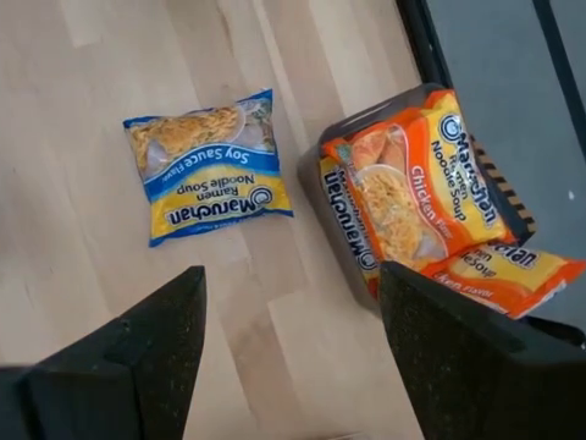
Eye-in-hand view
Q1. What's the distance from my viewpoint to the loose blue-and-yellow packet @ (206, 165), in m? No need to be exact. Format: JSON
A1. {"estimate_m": 0.34}

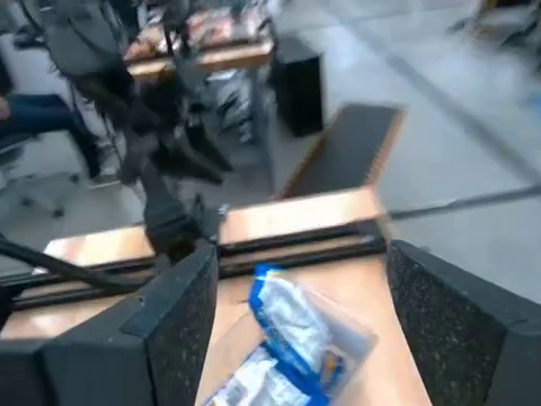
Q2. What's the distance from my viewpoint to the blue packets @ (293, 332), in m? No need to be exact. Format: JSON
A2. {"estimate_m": 0.42}

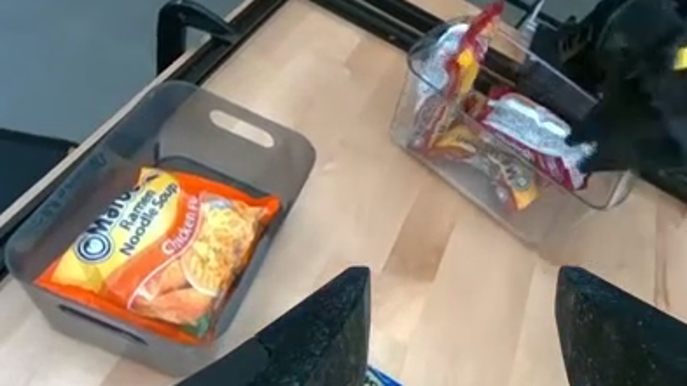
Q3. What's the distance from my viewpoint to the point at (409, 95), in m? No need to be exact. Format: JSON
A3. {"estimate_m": 0.56}

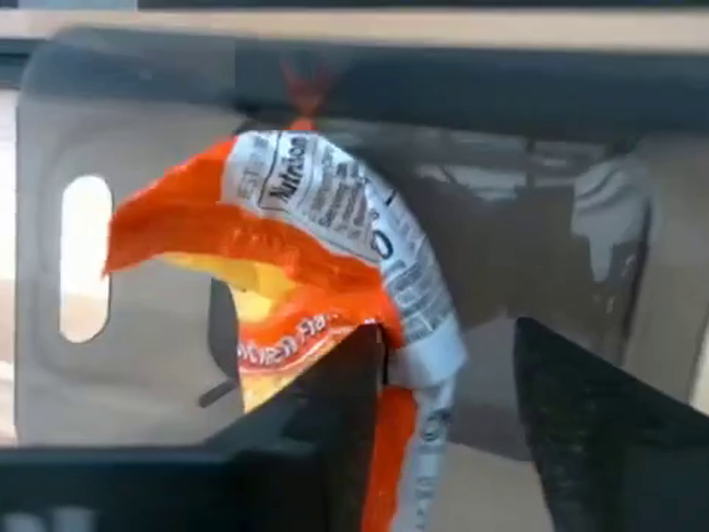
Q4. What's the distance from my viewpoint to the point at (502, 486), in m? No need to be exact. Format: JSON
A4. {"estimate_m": 0.19}

